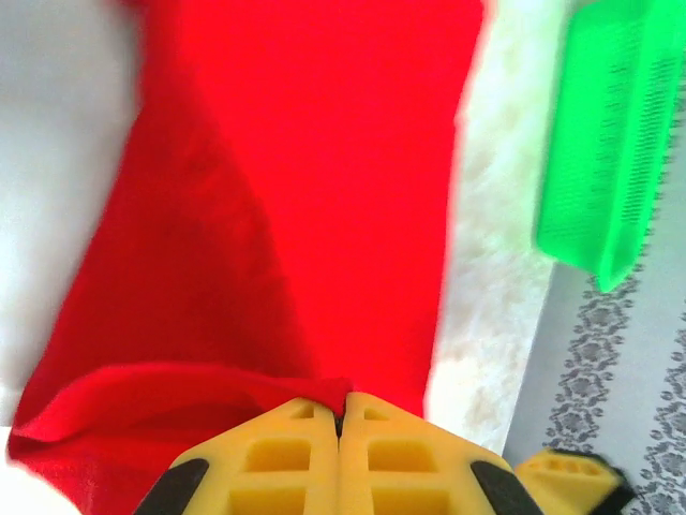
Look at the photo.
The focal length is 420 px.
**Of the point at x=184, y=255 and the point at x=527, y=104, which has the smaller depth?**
the point at x=184, y=255

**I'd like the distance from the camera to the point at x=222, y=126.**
about 8.0 inches

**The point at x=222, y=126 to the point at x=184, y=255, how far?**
about 2.6 inches

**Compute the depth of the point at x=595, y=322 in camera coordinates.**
about 27.0 inches

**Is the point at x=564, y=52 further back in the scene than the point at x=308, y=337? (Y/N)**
Y

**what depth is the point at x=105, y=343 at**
about 7.2 inches

